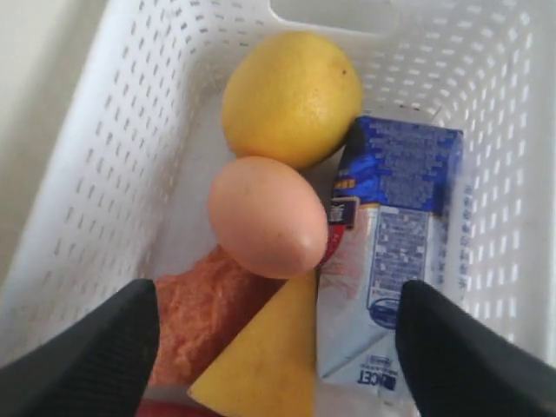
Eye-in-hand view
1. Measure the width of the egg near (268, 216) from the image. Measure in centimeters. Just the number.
5.3
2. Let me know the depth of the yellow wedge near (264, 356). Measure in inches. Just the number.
6.4
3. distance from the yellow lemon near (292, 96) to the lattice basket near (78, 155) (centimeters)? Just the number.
8.1
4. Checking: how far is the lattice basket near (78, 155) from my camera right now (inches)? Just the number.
5.4
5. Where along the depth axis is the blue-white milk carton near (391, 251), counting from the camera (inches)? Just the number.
6.2
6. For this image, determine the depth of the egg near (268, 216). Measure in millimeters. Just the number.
160
